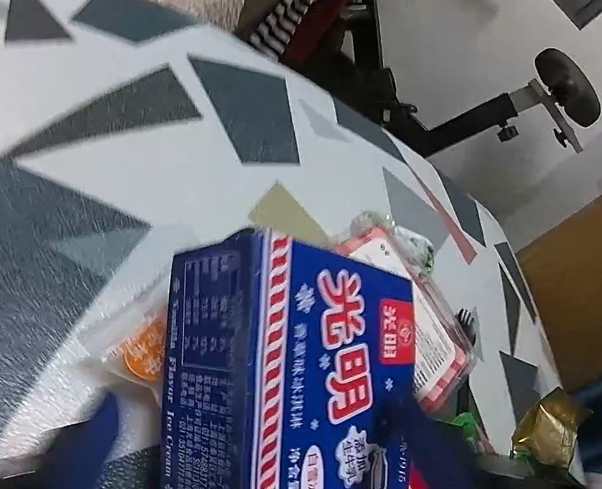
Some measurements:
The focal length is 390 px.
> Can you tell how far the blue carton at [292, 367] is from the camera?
9.2 cm, roughly.
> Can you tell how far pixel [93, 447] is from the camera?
7.7 cm, roughly.
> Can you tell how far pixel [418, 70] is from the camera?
110.7 cm, roughly.
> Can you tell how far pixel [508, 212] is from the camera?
112.5 cm, roughly.
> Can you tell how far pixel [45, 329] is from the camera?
11.8 cm, roughly.
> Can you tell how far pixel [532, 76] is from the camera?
93.9 cm, roughly.
